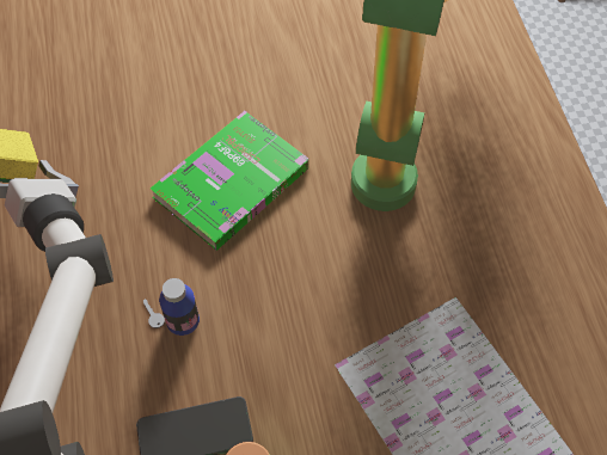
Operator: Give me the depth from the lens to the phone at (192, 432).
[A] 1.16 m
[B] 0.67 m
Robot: [A]
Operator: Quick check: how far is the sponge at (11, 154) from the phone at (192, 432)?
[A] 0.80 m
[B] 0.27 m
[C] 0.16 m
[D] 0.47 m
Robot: [D]
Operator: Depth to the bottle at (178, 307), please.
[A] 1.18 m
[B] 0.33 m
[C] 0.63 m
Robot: [A]
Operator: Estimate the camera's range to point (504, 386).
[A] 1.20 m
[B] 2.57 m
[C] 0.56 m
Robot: [A]
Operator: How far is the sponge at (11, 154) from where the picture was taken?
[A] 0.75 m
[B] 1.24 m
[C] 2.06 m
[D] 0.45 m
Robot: [B]
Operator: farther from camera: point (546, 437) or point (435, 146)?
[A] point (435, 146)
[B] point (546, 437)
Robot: [A]
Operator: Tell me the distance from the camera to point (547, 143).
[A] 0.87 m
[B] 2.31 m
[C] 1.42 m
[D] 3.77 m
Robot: [C]
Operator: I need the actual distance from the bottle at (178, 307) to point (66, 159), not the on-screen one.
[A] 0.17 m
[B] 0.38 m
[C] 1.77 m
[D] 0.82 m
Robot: [B]
